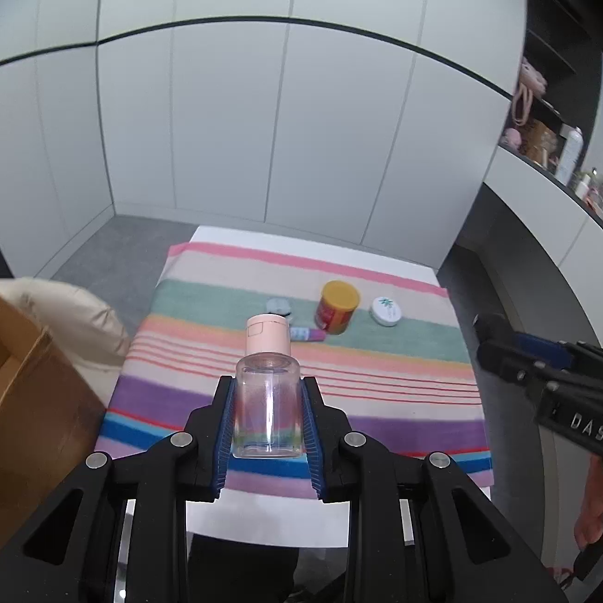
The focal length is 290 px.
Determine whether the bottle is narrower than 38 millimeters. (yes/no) Yes.
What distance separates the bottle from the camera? 110 millimeters.
